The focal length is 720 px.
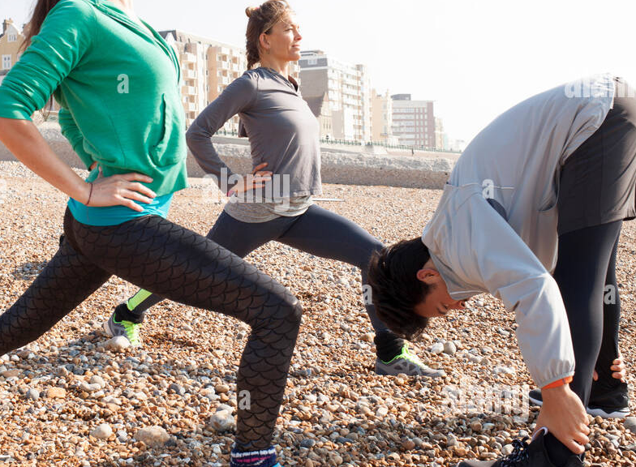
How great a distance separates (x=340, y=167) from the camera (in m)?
19.7

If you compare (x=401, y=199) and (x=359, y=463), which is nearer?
(x=359, y=463)

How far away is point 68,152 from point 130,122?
18956mm

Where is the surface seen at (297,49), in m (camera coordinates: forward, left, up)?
(4.73, 0.14, 1.21)

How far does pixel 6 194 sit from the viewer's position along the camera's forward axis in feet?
41.4

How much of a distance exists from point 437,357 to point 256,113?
195cm

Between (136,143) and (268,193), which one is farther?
(268,193)

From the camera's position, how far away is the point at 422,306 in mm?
2850

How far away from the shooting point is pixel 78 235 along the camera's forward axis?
2.41 m

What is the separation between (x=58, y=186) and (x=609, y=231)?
212 centimetres

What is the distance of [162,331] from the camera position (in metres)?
4.87

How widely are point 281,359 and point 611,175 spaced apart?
1.49m

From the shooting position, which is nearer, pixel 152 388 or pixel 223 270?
pixel 223 270

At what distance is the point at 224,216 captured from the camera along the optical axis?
14.7ft

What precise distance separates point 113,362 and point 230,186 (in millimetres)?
1265

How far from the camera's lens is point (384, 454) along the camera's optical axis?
3.29 meters

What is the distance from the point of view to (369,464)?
10.4 feet

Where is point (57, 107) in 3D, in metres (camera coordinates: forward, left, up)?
(2.44, 0.91, 0.44)

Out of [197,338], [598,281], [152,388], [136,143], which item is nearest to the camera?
[136,143]

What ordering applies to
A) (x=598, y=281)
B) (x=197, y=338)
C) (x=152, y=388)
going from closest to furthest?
1. (x=598, y=281)
2. (x=152, y=388)
3. (x=197, y=338)

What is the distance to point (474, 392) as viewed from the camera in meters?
4.14

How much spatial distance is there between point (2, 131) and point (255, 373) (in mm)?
1128

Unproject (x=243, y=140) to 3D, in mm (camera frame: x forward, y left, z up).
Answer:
(26394, 2744, 3419)
